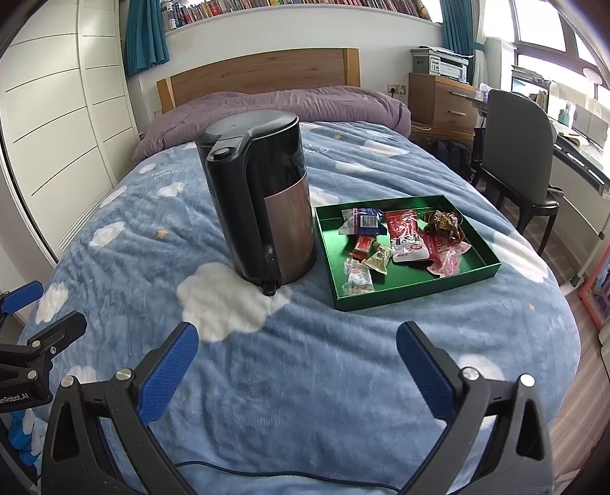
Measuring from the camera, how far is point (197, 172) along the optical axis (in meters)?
0.737

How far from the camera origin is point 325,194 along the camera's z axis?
20.89 inches

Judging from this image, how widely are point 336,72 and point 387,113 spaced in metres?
0.683

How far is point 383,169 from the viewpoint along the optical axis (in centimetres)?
63.0

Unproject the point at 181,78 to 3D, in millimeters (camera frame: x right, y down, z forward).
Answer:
(-940, -1330, 1304)

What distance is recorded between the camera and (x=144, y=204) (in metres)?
0.610

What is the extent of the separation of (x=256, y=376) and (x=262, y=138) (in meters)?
0.267

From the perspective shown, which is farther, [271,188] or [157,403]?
[271,188]

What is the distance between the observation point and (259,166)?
236 millimetres

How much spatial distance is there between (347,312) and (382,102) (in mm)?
1280

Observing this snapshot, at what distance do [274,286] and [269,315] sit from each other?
4.9 cm

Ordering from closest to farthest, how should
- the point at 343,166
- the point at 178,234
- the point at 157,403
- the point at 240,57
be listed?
the point at 157,403
the point at 178,234
the point at 343,166
the point at 240,57

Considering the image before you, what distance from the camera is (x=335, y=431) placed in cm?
19.3

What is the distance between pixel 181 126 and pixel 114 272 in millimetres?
1074

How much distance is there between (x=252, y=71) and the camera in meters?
1.371

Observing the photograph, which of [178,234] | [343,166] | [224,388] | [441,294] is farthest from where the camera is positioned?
[343,166]

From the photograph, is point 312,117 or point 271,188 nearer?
point 271,188

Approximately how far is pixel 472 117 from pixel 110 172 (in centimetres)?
270.2

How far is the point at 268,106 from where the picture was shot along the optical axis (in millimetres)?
1121

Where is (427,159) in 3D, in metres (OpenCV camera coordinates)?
(0.430, -0.311, 0.714)

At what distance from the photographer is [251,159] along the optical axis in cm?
22.1

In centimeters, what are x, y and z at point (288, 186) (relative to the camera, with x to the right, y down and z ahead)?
(-1.9, -7.2, 27.4)

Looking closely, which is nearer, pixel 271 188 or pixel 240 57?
pixel 271 188
